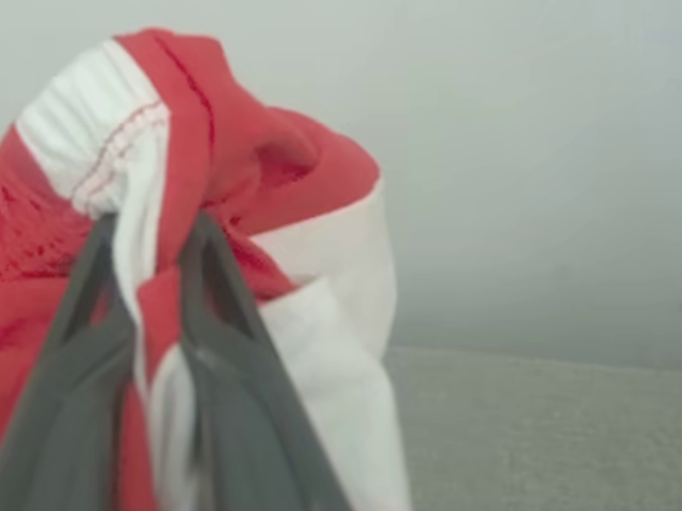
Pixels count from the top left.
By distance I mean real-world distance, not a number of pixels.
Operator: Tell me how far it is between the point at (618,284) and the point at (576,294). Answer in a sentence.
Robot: The estimated distance from the point at (576,294) to the point at (618,284) is 2.4 centimetres.
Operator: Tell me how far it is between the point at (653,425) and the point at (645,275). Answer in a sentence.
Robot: The estimated distance from the point at (645,275) to the point at (653,425) is 14.9 centimetres.
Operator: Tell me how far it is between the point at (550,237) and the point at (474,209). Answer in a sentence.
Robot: The estimated distance from the point at (474,209) to the point at (550,237) is 5.1 centimetres.
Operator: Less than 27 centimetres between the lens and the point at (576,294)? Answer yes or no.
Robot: No
